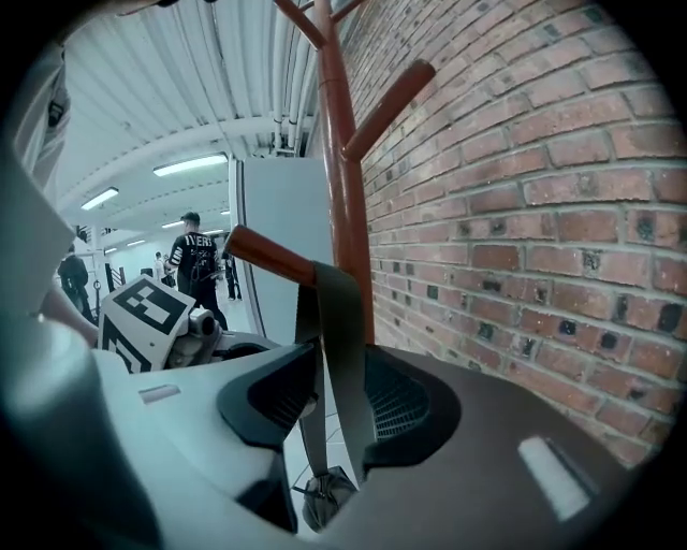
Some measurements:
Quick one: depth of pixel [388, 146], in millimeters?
around 508 mm
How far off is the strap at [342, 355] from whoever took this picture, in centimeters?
around 9.9 cm
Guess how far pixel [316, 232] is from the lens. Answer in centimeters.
around 69.7 cm
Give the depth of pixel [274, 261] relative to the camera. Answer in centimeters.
around 9.0 cm
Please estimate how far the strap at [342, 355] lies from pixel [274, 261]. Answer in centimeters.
around 7.3 cm
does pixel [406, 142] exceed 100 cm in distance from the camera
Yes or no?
no
